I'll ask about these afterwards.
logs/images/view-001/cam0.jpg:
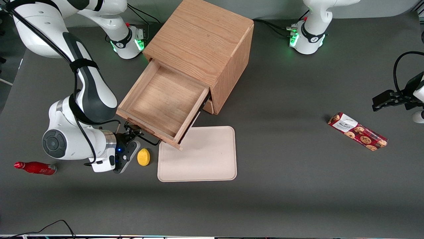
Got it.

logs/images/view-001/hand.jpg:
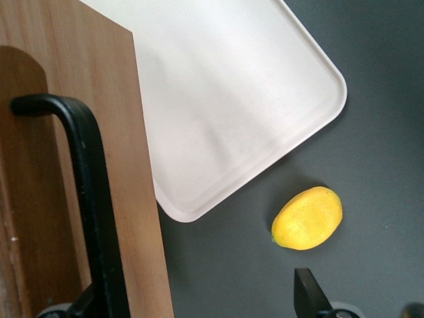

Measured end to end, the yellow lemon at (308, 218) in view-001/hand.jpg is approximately 8.1 cm.
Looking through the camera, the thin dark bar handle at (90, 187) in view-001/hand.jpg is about 11.1 cm away.
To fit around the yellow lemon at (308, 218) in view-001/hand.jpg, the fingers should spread 5.5 cm.
